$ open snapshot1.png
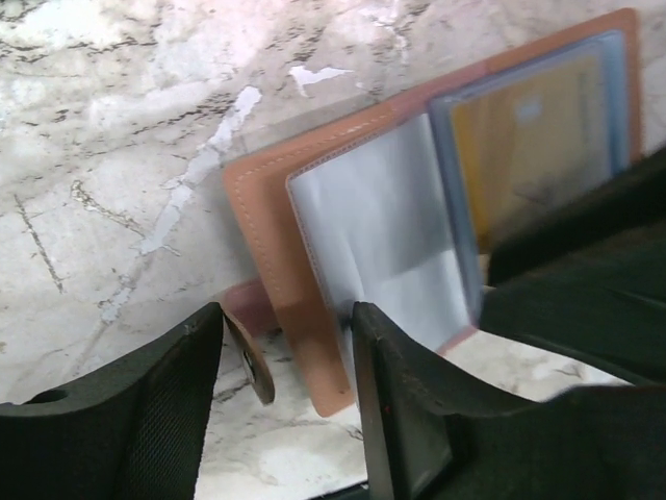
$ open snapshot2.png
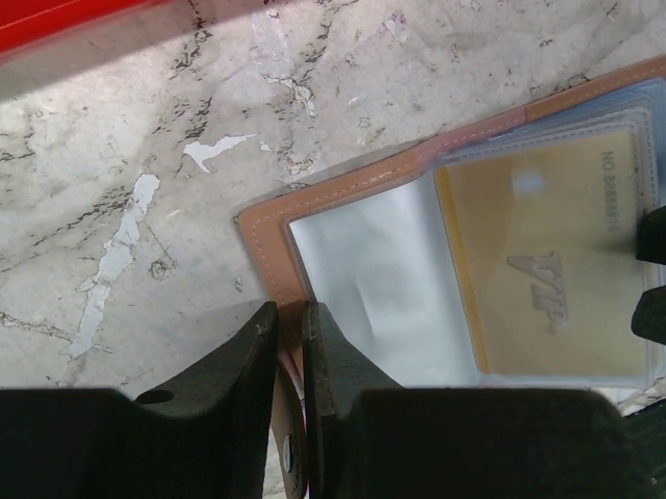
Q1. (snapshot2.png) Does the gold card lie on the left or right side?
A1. right

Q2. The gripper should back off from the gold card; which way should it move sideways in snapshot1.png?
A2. left

